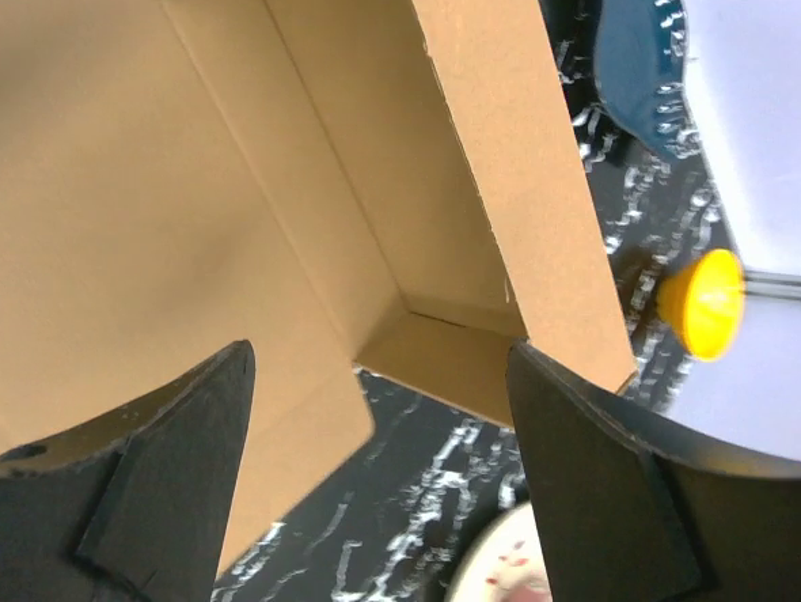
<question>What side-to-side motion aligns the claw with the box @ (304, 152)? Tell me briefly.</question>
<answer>I'd say 4.8 cm left.</answer>
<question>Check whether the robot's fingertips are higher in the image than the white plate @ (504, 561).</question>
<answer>Yes.</answer>
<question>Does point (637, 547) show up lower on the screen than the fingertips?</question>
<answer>Yes.</answer>
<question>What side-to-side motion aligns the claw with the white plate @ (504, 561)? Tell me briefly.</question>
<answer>I'd say 11.3 cm right.</answer>
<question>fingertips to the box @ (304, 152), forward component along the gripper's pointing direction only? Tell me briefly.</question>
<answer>Approximately 20.0 cm.</answer>
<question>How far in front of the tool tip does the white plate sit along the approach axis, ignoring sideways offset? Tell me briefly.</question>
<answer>3.6 cm more.</answer>
